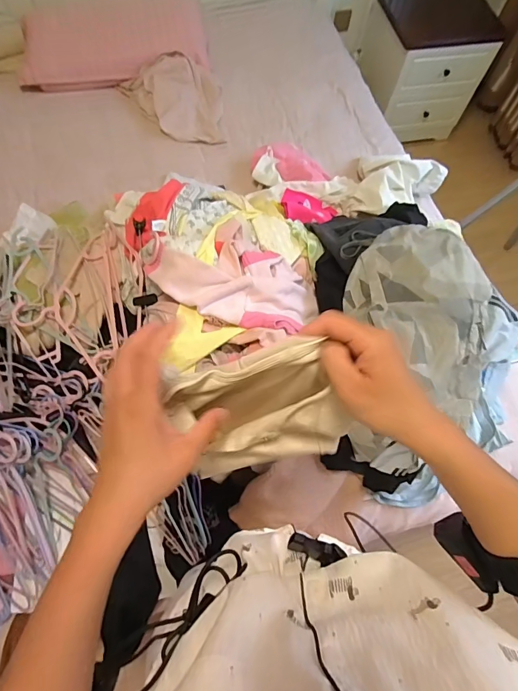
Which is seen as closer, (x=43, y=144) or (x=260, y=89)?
(x=43, y=144)

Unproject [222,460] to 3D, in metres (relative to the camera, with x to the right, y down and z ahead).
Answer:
(-0.040, 0.128, 0.437)

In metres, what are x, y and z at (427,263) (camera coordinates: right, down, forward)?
(0.339, -0.165, 0.795)

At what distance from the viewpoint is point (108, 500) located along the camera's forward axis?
0.303m

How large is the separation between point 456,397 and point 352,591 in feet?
1.671

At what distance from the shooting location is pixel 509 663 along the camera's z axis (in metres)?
0.277

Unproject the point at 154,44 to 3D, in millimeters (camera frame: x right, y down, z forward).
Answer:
(-365, -1054, 1391)

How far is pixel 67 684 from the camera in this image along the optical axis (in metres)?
0.276

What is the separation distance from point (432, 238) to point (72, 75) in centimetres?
135.3

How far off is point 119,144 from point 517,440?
1.482 metres

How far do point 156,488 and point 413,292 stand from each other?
0.625 m

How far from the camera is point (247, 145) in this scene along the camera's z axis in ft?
4.357

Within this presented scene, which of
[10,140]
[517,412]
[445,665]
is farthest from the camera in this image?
[10,140]

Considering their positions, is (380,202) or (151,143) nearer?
(380,202)

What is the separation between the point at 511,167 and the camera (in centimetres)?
197.6

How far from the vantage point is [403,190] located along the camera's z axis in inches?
44.91

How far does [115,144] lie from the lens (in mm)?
1325

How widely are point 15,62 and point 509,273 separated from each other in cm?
224.2

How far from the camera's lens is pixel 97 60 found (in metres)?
1.391

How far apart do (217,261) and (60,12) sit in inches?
51.93

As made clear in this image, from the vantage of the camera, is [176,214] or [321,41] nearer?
[176,214]

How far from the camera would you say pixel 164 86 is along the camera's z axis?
4.379ft

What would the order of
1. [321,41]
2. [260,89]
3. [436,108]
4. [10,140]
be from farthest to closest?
[436,108]
[321,41]
[260,89]
[10,140]
